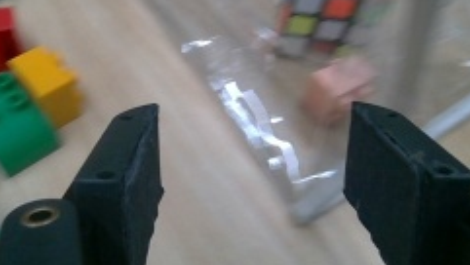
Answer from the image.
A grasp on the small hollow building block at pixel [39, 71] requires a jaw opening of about 21 mm.
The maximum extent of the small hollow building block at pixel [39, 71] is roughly 42 mm.
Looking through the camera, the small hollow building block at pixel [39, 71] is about 219 mm away.
